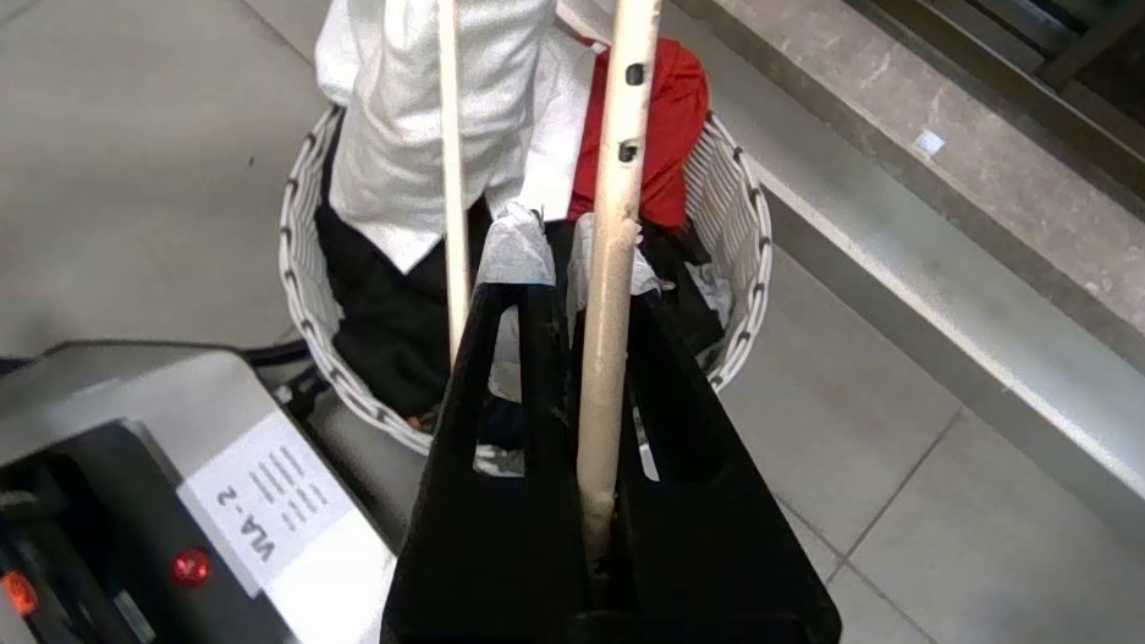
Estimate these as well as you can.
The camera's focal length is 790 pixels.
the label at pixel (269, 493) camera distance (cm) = 60.1
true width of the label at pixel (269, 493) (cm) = 9.5
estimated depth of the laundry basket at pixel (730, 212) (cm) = 63.8
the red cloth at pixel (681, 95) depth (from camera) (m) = 0.599
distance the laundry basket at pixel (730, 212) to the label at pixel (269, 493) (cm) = 42.3
